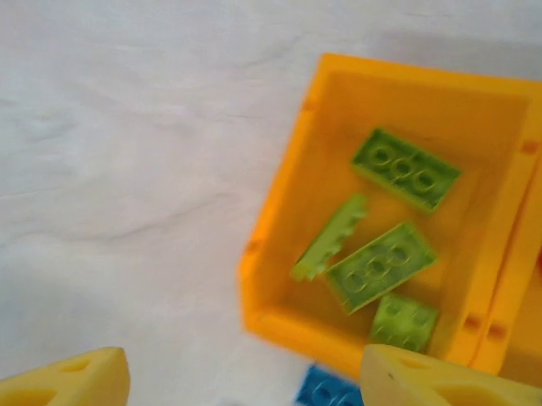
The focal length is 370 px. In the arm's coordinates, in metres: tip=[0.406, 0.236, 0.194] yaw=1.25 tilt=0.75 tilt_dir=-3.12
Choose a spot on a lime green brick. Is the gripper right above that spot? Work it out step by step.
Lime green brick: at (328, 243)
Going straight down, the gripper lands at: (311, 337)
Offset right in the image ≈ 0.012 m
Offset up in the image ≈ 0.060 m
Image right, in the arm's axes = (cos(yaw), sin(yaw)) = (cos(1.25), sin(1.25)) = (0.315, 0.949)
Image up, in the arm's axes = (-sin(yaw), cos(yaw)) = (-0.949, 0.315)
Move = offset right * image right + offset up * image up = 0.012 * (0.315, 0.949) + 0.060 * (-0.949, 0.315) = (-0.053, 0.030) m
Target = tip + move = (0.406, 0.236) + (-0.053, 0.030) = (0.353, 0.266) m
Length of the move = sqrt((-0.053)^2 + 0.030^2) = 0.061 m
Lined up (within 0.02 m)? 0.061 >= 0.02, so no
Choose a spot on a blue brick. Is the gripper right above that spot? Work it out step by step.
Blue brick: at (330, 396)
Going straight down, the gripper lands at: (311, 337)
Offset right in the image ≈ 0.006 m
Offset up in the image ≈ -0.038 m
Image right, in the arm's axes = (cos(yaw), sin(yaw)) = (cos(1.25), sin(1.25)) = (0.315, 0.949)
Image up, in the arm's axes = (-sin(yaw), cos(yaw)) = (-0.949, 0.315)
Move = offset right * image right + offset up * image up = 0.006 * (0.315, 0.949) + (-0.038) * (-0.949, 0.315) = (0.038, -0.006) m
Target = tip + move = (0.406, 0.236) + (0.038, -0.006) = (0.444, 0.230) m
Length of the move = sqrt(0.038^2 + (-0.006)^2) = 0.038 m
Lined up (within 0.02 m)? 0.038 >= 0.02, so no
